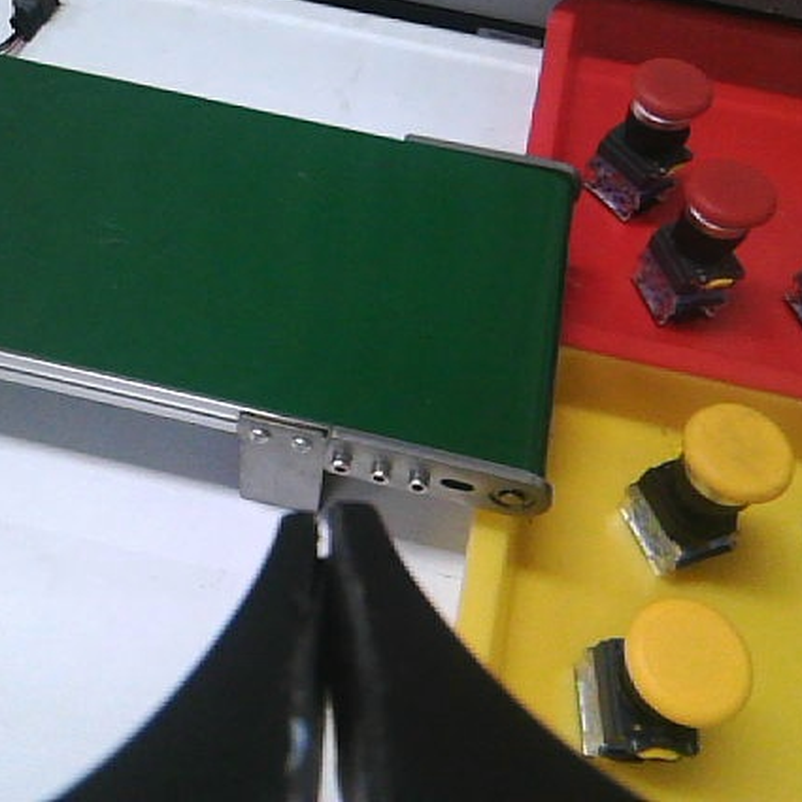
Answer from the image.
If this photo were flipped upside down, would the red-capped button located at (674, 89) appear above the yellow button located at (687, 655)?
No.
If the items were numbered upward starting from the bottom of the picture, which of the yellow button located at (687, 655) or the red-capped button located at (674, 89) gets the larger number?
The red-capped button.
